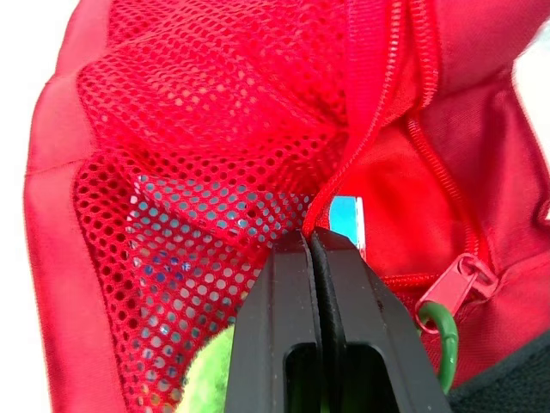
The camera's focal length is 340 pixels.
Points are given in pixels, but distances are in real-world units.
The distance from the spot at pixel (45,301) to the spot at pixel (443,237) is 0.128 m.
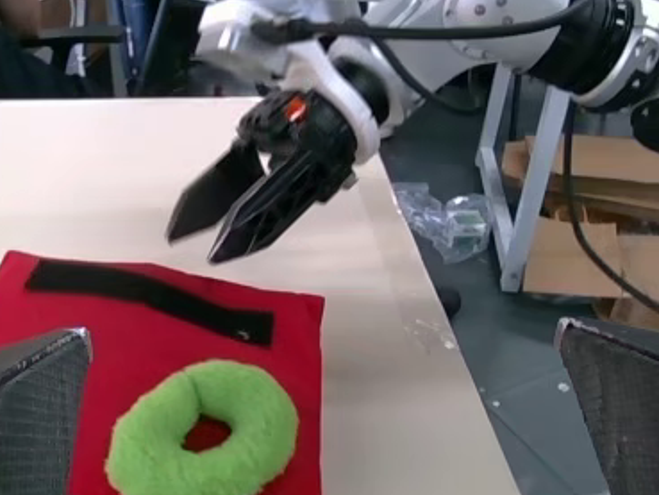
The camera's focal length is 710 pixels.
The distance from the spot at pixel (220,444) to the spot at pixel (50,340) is 0.193 m.
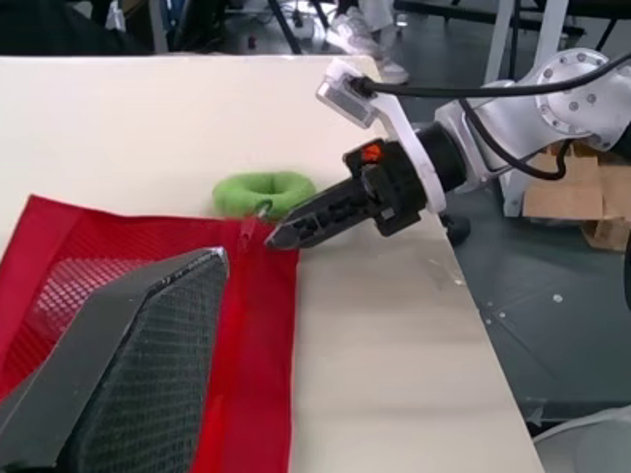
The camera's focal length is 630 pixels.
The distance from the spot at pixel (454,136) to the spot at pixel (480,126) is 0.017 m.
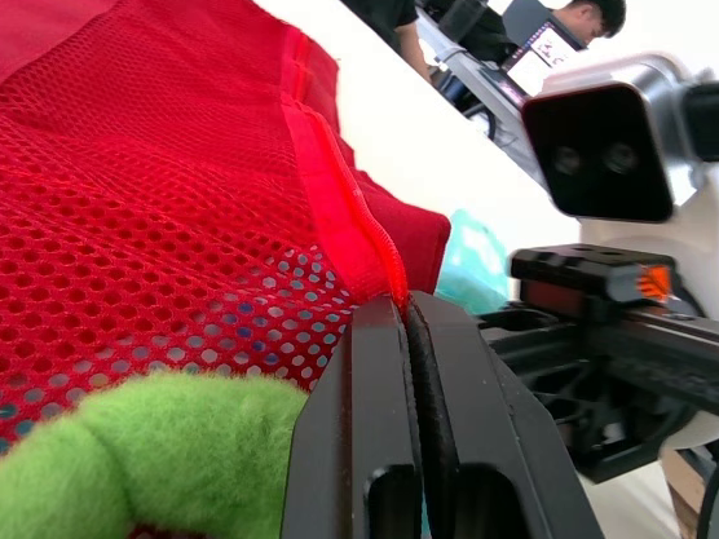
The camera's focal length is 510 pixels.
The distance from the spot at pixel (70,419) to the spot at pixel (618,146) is 0.130 m.
